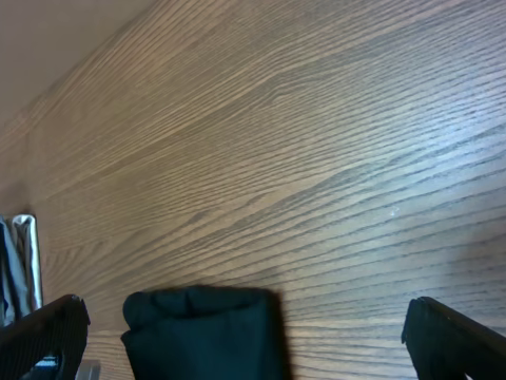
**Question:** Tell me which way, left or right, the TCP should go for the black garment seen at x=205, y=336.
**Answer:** left

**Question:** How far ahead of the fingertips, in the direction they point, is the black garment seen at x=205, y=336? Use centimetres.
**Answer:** 16

